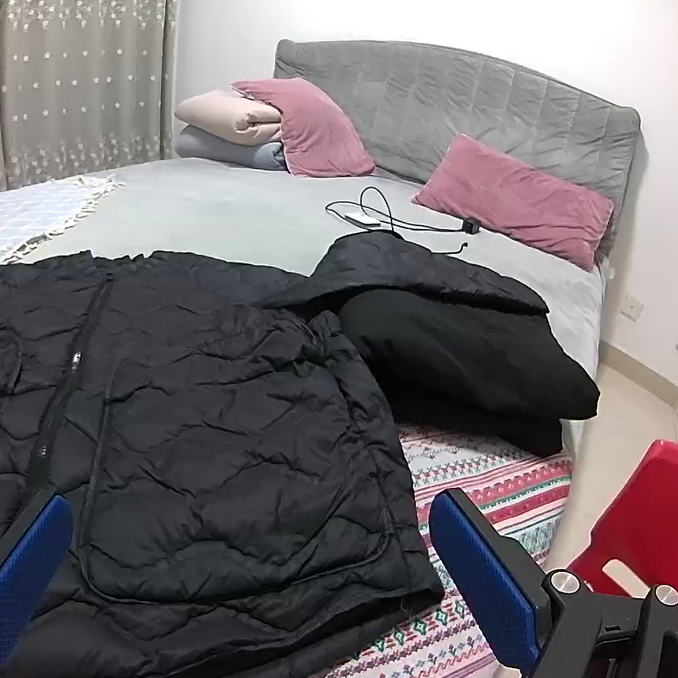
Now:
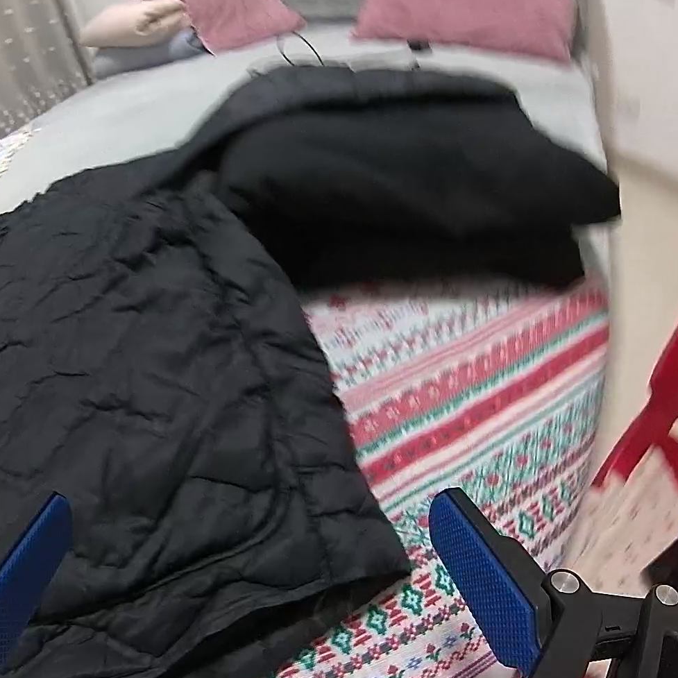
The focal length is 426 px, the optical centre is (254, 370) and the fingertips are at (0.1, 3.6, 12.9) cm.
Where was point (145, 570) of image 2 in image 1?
[297, 570]
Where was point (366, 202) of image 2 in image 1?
[441, 373]
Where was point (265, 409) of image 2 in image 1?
[377, 487]
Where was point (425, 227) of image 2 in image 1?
[471, 400]
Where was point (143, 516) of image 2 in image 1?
[301, 535]
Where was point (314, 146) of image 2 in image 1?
[417, 325]
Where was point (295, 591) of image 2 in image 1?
[392, 592]
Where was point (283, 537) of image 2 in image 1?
[387, 560]
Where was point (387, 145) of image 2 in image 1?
[464, 339]
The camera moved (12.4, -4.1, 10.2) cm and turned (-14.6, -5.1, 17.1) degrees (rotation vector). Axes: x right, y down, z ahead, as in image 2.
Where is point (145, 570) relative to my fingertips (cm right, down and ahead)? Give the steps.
Same point in image 1: (297, 570)
Lens distortion: too large to triangulate
Depth ≈ 16.5 cm
Right of the camera ≈ -4.7 cm
Down from the camera ≈ 8.6 cm
Offset = (right, down, depth) - fingertips = (-4.7, 8.6, 16.5) - (0.1, 3.6, 12.9) = (-4.8, 5.0, 3.6) cm
Between the fingers? no
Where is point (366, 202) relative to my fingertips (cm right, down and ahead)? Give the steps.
Same point in image 1: (441, 373)
Lens distortion: too large to triangulate
Depth ≈ 24.3 cm
Right of the camera ≈ 6.9 cm
Down from the camera ≈ -10.4 cm
Offset = (right, down, depth) - fingertips = (6.9, -10.4, 24.3) - (0.1, 3.6, 12.9) = (6.8, -14.0, 11.4) cm
Between the fingers? no
